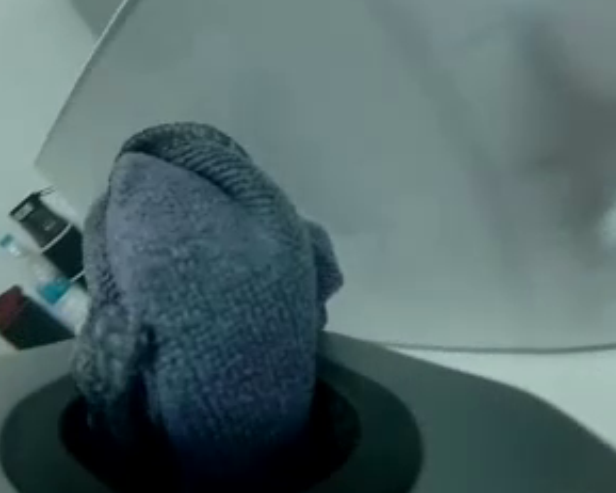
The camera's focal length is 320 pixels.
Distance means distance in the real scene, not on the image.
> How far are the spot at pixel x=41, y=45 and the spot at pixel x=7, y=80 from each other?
Between the spot at pixel x=41, y=45 and the spot at pixel x=7, y=80, the distance is 5.5 inches.
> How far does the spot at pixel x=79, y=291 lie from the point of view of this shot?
The estimated depth of the spot at pixel x=79, y=291 from the camera is 21.8 inches.
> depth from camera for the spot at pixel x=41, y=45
The estimated depth of the spot at pixel x=41, y=45 from the camera is 20.1 inches.
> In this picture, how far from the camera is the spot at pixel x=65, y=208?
In this image, the depth of the spot at pixel x=65, y=208 is roughly 22.7 inches.
